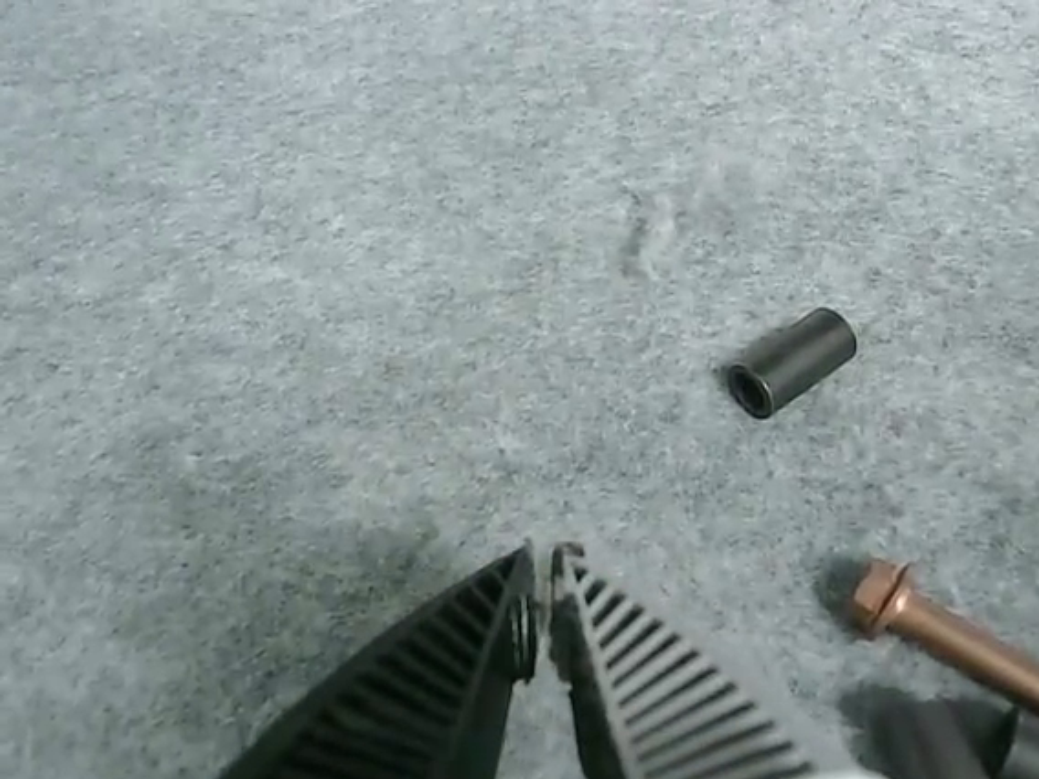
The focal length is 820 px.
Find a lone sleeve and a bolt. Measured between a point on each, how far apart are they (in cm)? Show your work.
Lone sleeve: at (789, 361), depth ~ 22.9 cm
Bolt: at (988, 662), depth ~ 18.0 cm
Gap across the image ~ 7.7 cm
Depth gap = 22.9 - 18.0 = 4.9 cm
Straight-line distance = sqrt(gap across the image**2 + depth gap**2) = sqrt(7.7**2 + 4.9**2) = 9.1 cm
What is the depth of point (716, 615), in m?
0.200
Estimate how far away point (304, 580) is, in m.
0.216
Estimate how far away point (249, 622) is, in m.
0.210
